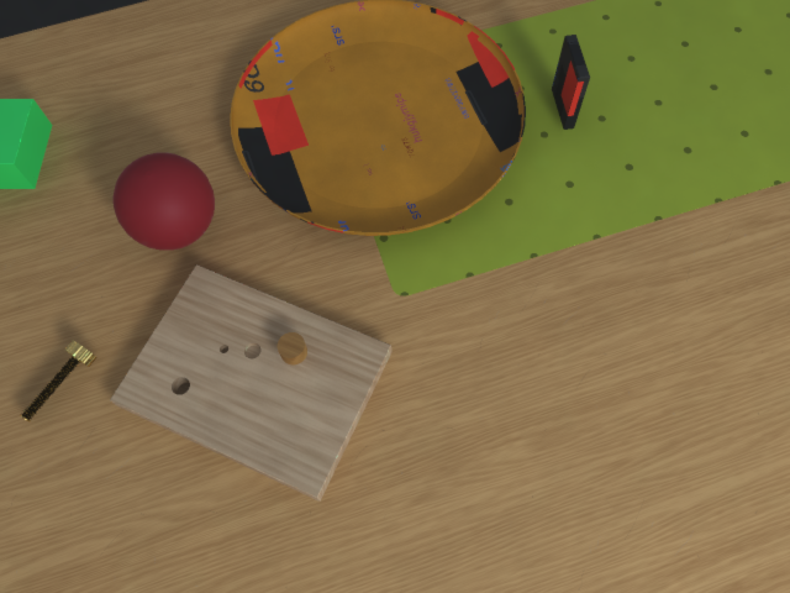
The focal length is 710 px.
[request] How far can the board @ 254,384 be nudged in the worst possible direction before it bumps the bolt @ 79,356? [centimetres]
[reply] 2.7cm
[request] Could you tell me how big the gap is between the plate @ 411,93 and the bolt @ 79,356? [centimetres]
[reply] 15.7cm
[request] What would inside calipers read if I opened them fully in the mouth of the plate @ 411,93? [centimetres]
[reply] 22.1cm
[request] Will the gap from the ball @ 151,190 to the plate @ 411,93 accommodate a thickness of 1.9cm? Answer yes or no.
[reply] yes
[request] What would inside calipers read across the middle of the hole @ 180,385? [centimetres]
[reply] 1.2cm
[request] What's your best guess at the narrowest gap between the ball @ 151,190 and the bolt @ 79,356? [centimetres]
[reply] 7.6cm
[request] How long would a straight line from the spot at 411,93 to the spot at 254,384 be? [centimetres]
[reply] 26.4cm
